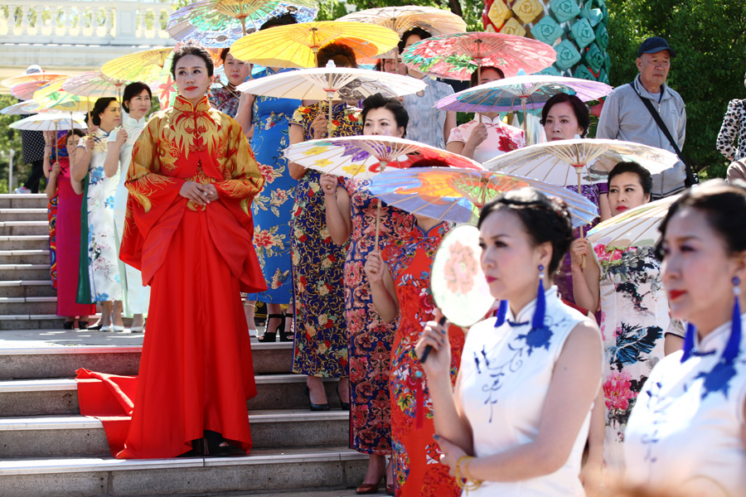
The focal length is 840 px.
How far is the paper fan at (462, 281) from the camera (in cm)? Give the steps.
Endpoints: (449, 231), (471, 326)
True size ≈ 28.2 cm
Size in the image = sqrt((471 - 449)^2 + (326 - 231)^2) = 98 px
Depth = focal length * true size / size in the image = 840 * 28.2 / 98 = 241.7 cm
